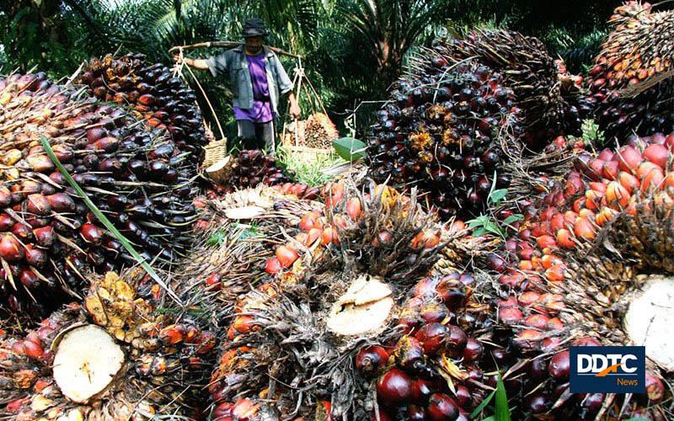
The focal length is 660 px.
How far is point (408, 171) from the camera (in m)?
2.595
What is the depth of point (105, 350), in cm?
200.5
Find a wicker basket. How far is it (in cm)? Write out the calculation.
Position in the image: (307, 153)
Opposite edges: (283, 148), (329, 155)
Size in the image = √((329 − 283)² + (155 − 148)²) = 47 px
True size ≈ 33.8 cm
Distance from the camera = focal length × true size ÷ size in the image = 660 × 33.8 ÷ 47 = 474.6 cm
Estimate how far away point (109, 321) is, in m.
2.023
